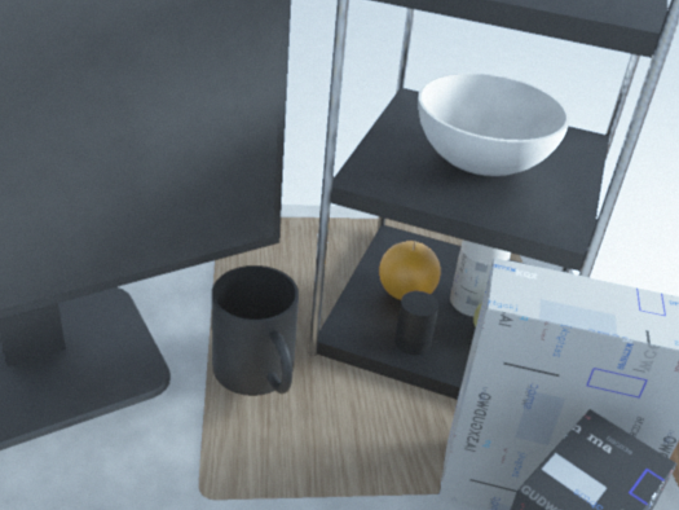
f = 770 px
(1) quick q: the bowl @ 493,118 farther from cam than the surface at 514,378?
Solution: Yes
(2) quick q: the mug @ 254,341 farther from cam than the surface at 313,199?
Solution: No
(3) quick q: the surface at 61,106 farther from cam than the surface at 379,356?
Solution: No
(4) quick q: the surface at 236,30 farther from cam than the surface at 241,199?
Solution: No
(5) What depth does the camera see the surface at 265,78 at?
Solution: I'd say 690 mm.
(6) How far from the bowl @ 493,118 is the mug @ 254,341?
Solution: Somewhere around 323 mm.
